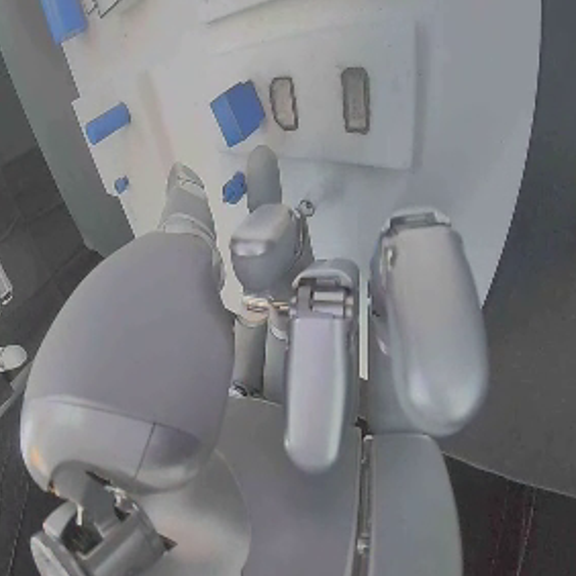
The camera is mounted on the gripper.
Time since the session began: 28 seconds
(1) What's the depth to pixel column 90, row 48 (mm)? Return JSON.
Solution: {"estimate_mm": 173}
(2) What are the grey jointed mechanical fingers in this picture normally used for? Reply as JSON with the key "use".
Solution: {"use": "grasping and handling objects"}
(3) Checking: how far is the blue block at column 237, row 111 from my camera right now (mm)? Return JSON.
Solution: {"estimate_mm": 123}
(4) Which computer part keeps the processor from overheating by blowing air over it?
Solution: The cooling fan
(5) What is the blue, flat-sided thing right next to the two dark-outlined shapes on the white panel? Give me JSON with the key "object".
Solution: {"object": "block"}
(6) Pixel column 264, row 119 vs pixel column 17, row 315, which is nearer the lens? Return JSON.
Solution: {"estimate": "pixel column 264, row 119"}
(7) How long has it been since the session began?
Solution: It has been 28 seconds since the session began.
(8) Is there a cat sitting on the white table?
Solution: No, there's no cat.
